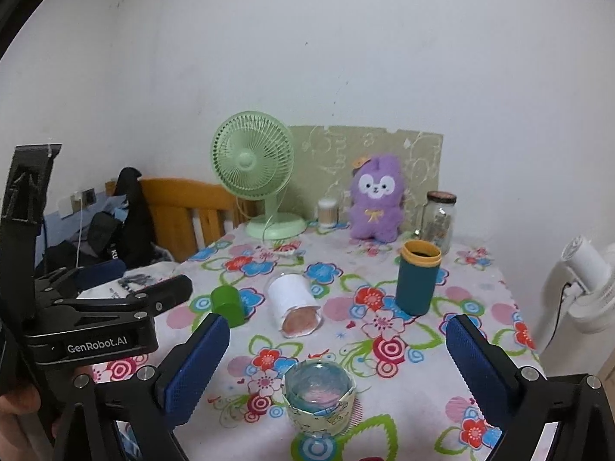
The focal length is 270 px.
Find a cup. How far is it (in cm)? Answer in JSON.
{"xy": [421, 259], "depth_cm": 36.4}
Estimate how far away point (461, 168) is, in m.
0.649
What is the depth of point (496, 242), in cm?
69.0
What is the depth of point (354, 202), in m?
0.687
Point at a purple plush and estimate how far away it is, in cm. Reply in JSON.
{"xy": [376, 214], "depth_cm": 64.8}
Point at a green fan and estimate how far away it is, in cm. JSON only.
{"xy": [251, 146], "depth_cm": 55.0}
